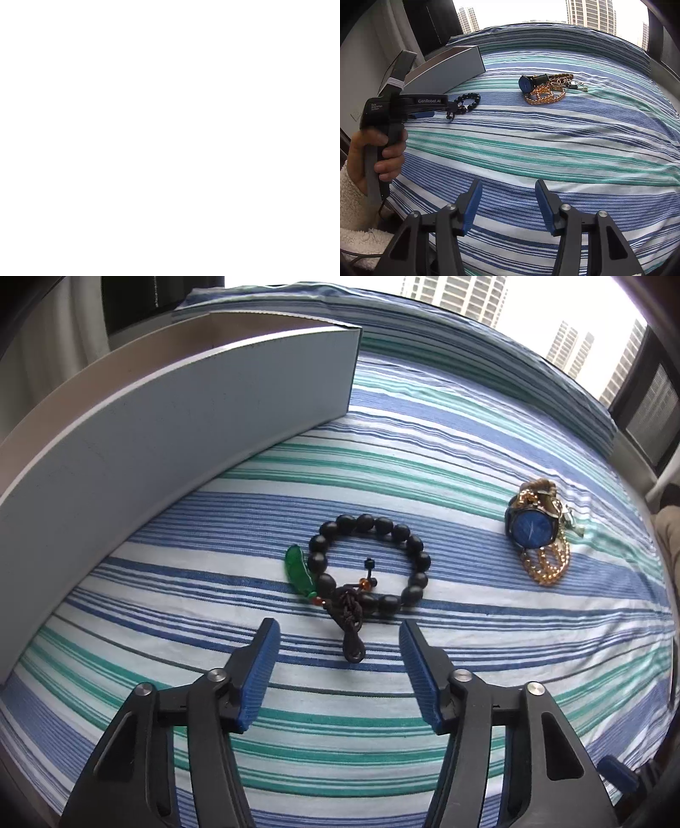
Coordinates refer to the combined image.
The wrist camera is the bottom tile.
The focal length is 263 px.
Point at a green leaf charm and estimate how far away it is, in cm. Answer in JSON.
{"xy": [299, 573], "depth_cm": 14.6}
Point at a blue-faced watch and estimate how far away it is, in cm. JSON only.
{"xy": [531, 527], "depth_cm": 16.9}
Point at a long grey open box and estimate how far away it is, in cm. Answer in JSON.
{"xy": [148, 445], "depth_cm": 11.9}
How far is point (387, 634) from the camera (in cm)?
14.1
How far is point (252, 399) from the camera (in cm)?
15.4
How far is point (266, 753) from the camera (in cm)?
10.1
